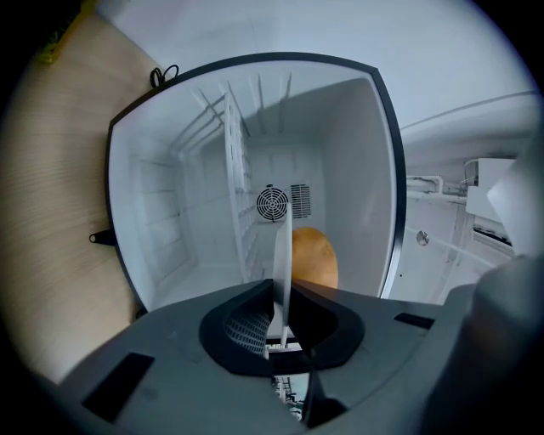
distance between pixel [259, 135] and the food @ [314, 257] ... 28.6 cm
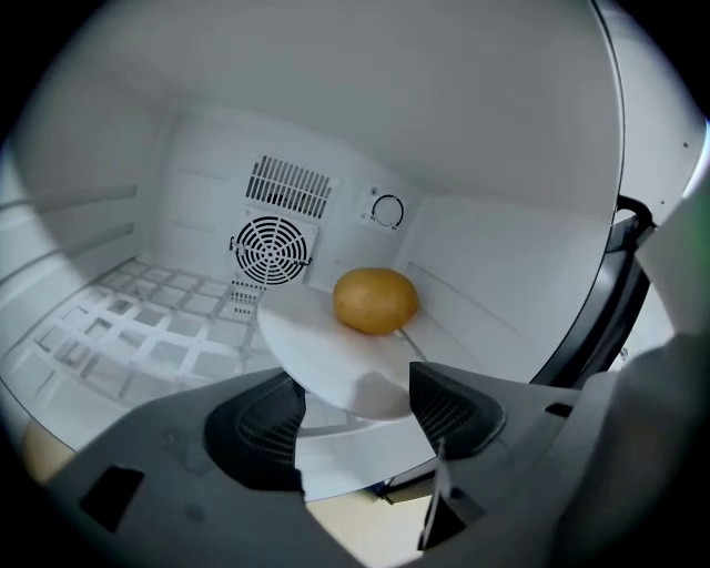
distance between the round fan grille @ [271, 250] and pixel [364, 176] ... 13.2 cm
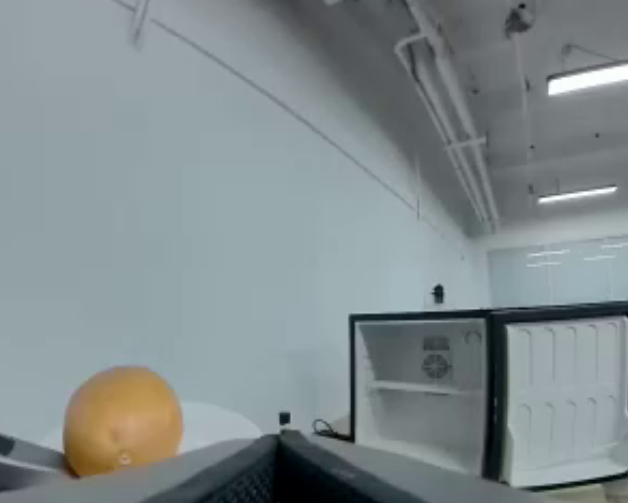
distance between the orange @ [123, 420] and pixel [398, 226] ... 227.1 cm
